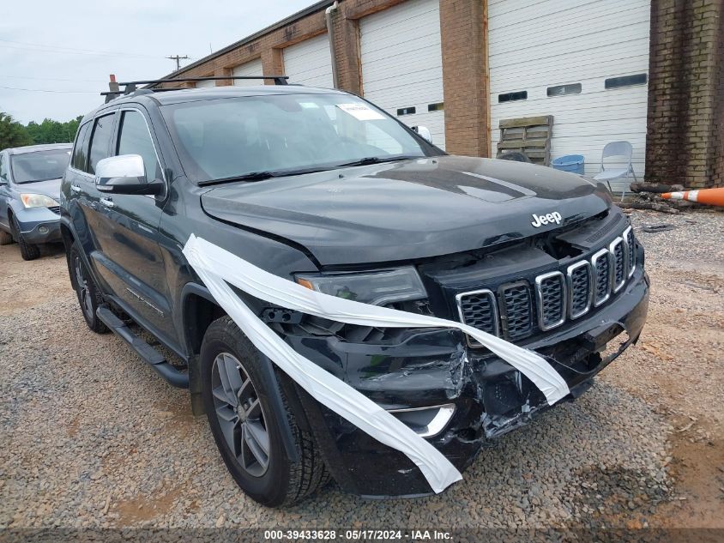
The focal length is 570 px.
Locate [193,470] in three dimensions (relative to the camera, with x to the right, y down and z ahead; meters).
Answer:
(-0.83, 0.98, 2.80)

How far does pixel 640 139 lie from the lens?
897cm

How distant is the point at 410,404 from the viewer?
181 cm

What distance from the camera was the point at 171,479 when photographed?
2741 mm

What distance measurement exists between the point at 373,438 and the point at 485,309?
0.58m

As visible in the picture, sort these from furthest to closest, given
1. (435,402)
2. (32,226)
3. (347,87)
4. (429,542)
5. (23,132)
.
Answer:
(23,132), (347,87), (32,226), (429,542), (435,402)

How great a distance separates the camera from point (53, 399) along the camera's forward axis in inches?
147

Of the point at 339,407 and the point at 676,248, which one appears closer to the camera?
the point at 339,407

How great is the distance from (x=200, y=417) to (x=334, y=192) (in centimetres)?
172

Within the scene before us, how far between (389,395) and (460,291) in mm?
426

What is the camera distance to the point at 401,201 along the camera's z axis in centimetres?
223

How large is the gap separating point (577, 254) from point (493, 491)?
3.53ft

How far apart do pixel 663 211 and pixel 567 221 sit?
6.59 metres

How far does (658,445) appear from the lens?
2667 millimetres

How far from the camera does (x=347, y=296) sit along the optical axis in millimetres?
1876

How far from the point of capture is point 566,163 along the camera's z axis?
381 inches

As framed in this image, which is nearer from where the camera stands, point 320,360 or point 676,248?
point 320,360

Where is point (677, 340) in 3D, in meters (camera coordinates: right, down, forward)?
(2.10, 0.46, 3.77)

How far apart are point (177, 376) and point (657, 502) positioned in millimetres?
2275

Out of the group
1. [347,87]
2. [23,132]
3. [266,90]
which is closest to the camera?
[266,90]

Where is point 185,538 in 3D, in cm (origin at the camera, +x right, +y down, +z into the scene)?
(-73, 110, 233)

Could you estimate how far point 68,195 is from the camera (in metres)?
4.72

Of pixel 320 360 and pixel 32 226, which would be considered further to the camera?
pixel 32 226
